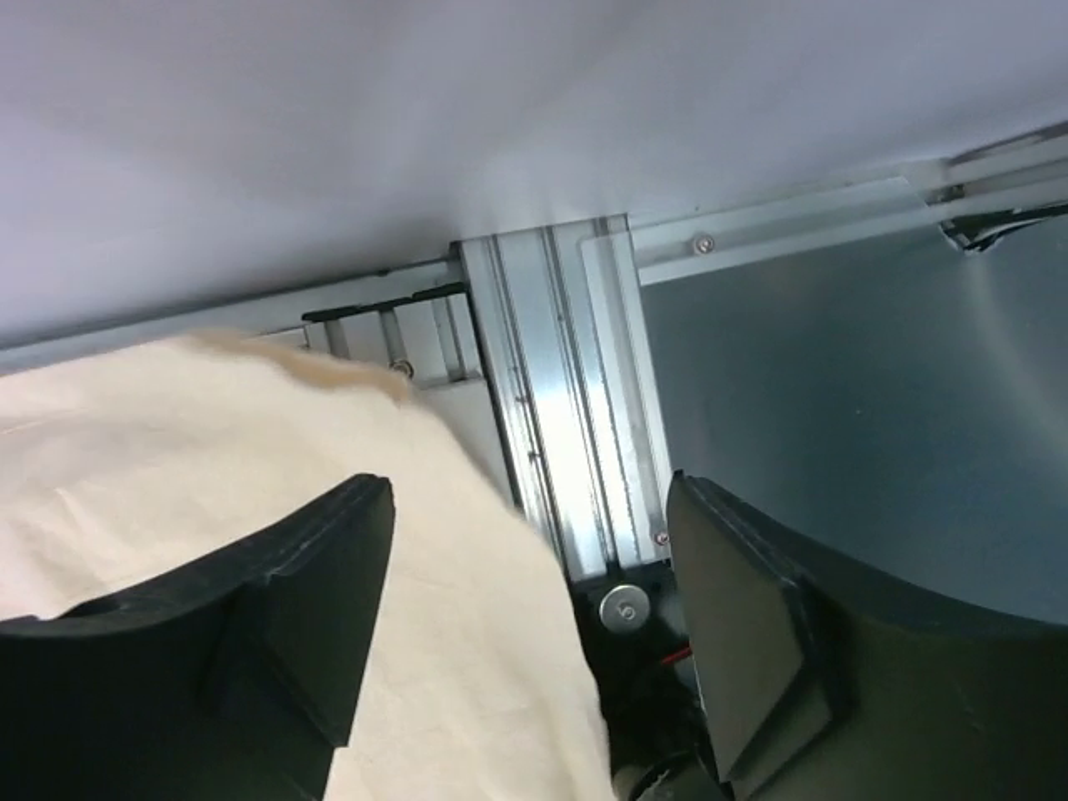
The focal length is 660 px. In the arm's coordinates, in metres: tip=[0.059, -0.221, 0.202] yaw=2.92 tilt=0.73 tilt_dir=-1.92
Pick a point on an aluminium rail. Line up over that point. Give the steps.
Aluminium rail: pixel (559, 434)
Going straight down, the gripper lands at: (477, 378)
Offset right in the image ≈ 0.045 m
Offset up in the image ≈ -0.031 m
Image right, in the arm's axes = (cos(yaw), sin(yaw)) = (cos(2.92), sin(2.92)) = (-0.976, 0.220)
Image up, in the arm's axes = (-sin(yaw), cos(yaw)) = (-0.220, -0.976)
Move = offset right × image right + offset up × image up = 0.045 × (-0.976, 0.220) + (-0.031) × (-0.220, -0.976) = (-0.037, 0.040) m
Goal = tip + move = (0.059, -0.221) + (-0.037, 0.040) = (0.022, -0.181) m
Distance to move = √((-0.037)² + 0.040²) = 0.054 m
Lined up to begin with (within 0.02 m)? 0.054 ≥ 0.02, so no
